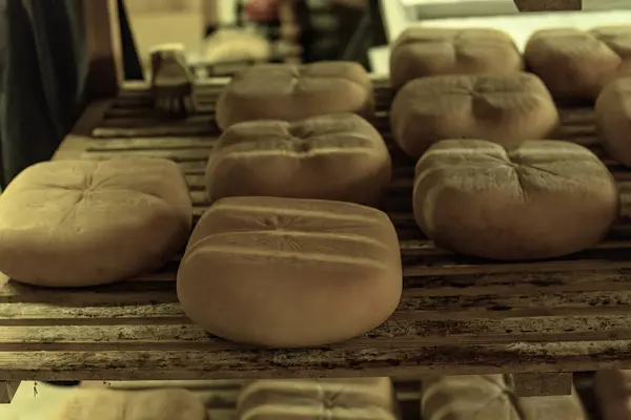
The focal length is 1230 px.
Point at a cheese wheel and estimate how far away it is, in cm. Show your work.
Position in the image: (289, 271)
Edges: (178, 273), (401, 269)
Size in the image = √((401 - 178)² + (273 - 269)²) = 223 px
Physical size ≈ 20.0 cm
Distance = focal length · physical size / size in the image = 1230 · 20.0 / 223 = 110.3 cm
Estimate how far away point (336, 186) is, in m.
1.29
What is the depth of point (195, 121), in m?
1.59
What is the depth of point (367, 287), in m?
1.10
